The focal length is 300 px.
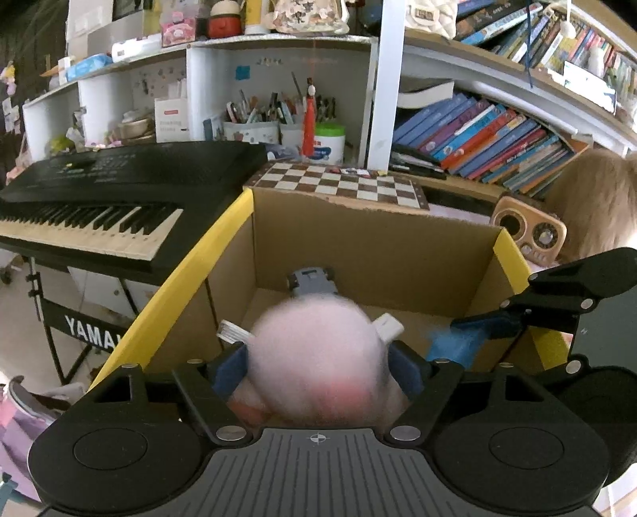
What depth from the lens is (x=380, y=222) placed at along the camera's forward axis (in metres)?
0.25

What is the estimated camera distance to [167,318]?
0.14 meters

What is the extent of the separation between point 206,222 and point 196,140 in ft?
1.14

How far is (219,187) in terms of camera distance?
1.455 ft

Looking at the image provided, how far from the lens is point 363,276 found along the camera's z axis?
28.4 cm

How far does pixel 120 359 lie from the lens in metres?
0.11

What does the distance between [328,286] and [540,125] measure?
62.5cm

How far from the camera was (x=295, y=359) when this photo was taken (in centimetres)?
11.5

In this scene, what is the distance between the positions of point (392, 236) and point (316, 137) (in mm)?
403

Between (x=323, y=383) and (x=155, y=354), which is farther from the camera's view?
(x=155, y=354)

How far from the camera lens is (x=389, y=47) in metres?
0.38

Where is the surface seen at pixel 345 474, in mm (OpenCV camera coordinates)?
(5, 38, 47)

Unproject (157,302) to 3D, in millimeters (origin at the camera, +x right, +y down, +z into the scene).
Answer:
(-84, 14, 137)

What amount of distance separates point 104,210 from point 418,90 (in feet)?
2.01

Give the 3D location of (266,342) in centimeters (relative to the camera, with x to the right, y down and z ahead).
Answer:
(-2.3, 2.9, 12.2)

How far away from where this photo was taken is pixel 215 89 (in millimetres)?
603

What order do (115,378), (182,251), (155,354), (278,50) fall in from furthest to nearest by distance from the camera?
1. (278,50)
2. (182,251)
3. (155,354)
4. (115,378)

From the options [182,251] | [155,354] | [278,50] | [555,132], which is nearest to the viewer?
[155,354]

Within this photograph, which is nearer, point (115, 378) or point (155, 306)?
point (115, 378)

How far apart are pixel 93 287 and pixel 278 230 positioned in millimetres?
1101

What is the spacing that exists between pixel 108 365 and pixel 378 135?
519 mm

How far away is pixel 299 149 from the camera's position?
65.6cm

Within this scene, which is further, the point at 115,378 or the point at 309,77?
the point at 309,77
